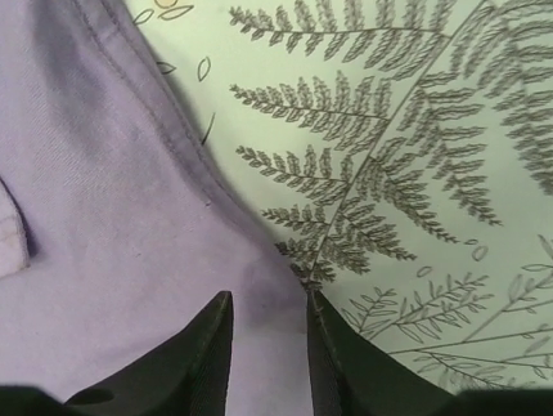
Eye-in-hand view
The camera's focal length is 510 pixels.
1. Depth-wise, the point at <536, 4> or the point at <206, 375>: which comes first?
That's the point at <206, 375>.
2. Please tell me the depth of the point at <355, 41> as seen from the camera.
Around 13.2 centimetres.
3. Is the point at <332, 1> or the point at <14, 37> the nearer one?
The point at <332, 1>, by the look of it.
4. Does the point at <470, 97> sit beyond the 6.1 centimetres mark from the camera?
yes
5. Report the depth value at the point at <160, 76>.
The point at <160, 76> sits about 14.8 centimetres away.
